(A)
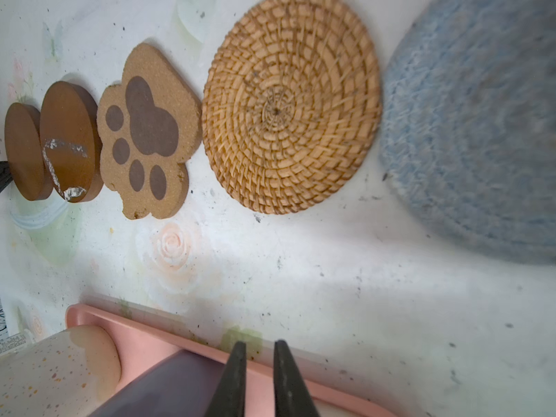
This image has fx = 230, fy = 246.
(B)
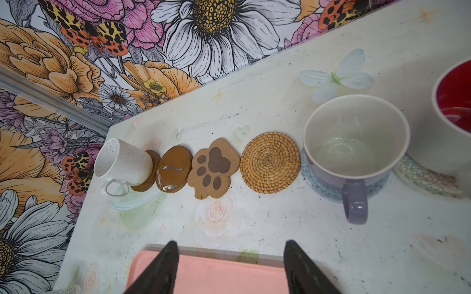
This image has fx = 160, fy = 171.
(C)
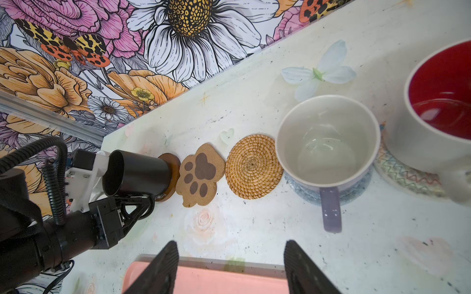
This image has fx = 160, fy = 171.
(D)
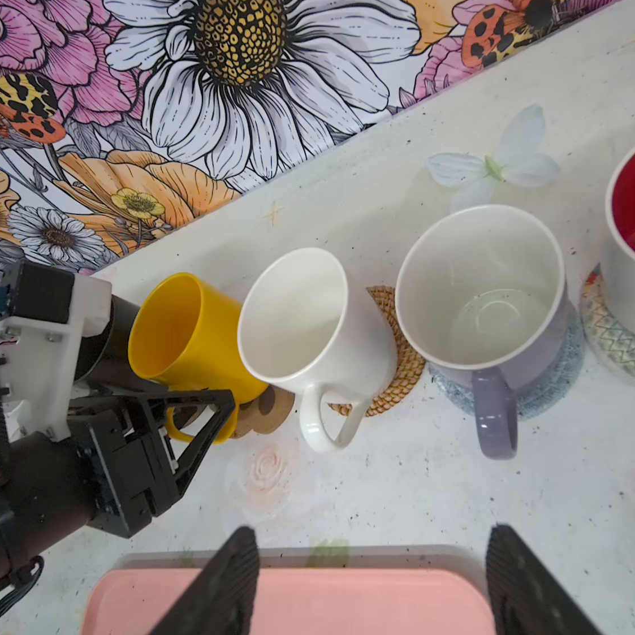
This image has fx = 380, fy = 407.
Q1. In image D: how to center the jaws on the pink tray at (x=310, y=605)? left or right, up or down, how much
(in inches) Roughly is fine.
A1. 2 inches to the left and 8 inches down in the end effector's frame.

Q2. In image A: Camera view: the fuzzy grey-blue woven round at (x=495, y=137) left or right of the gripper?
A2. My answer: right.

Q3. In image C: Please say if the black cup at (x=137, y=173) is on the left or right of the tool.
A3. Left, as far as I can tell.

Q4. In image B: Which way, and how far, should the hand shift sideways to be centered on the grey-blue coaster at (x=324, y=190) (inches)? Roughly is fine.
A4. Just about 5 inches to the right.

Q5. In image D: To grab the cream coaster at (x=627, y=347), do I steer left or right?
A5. It's right for the cream coaster at (x=627, y=347).

